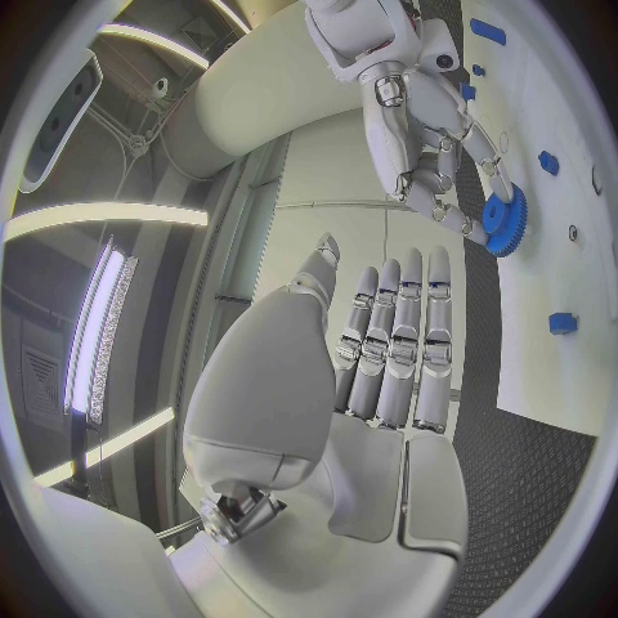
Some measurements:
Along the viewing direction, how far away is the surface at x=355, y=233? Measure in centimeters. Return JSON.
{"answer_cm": 108.3}
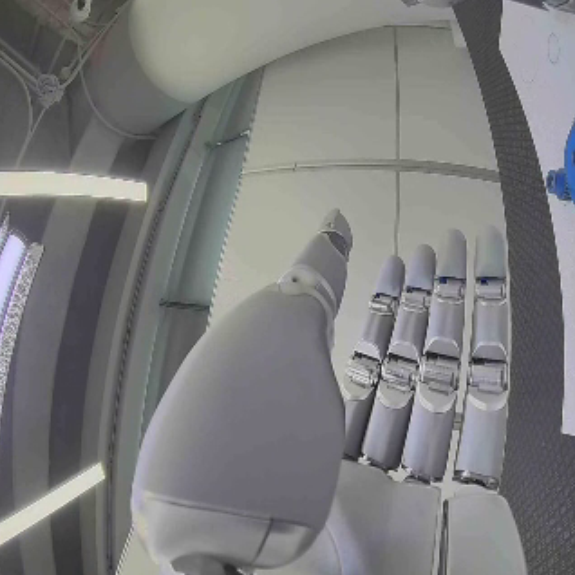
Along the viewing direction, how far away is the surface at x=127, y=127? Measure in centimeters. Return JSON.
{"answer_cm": 161.7}
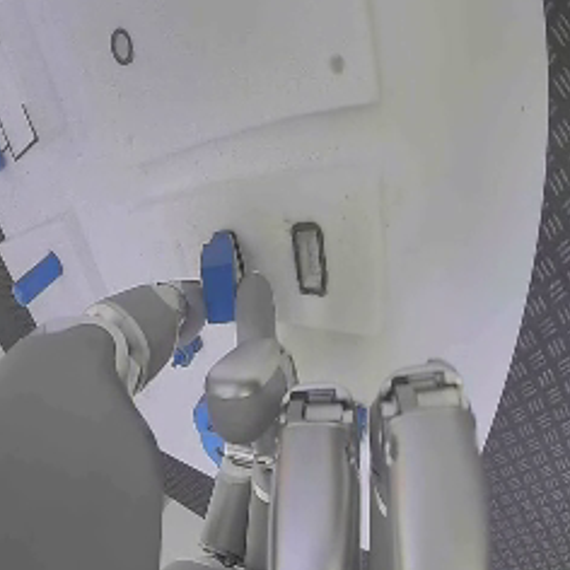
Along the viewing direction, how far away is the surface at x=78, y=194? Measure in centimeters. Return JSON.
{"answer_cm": 16.8}
